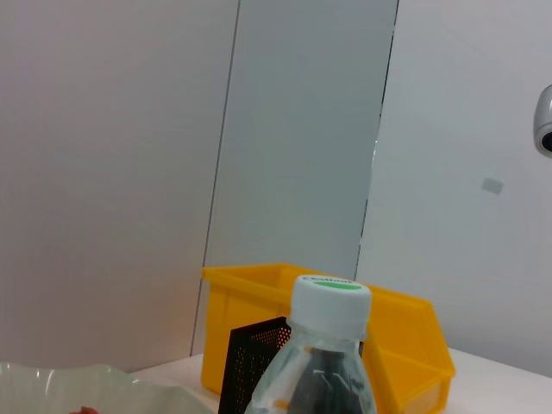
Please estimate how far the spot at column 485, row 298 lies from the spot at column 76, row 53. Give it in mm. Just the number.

717

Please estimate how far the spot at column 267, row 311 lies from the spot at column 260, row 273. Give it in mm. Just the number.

112

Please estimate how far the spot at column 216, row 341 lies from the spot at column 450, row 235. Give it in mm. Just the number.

527

